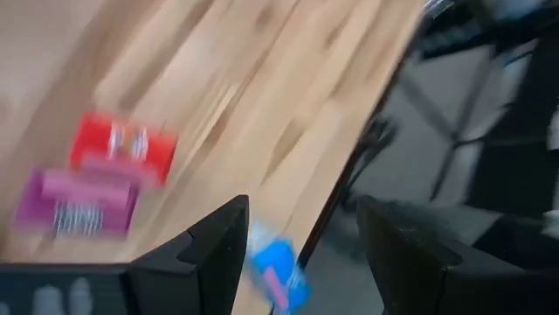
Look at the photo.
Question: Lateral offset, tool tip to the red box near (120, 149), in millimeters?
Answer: Left 135 millimeters

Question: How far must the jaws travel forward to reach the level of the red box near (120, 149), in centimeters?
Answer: ~11.1 centimeters

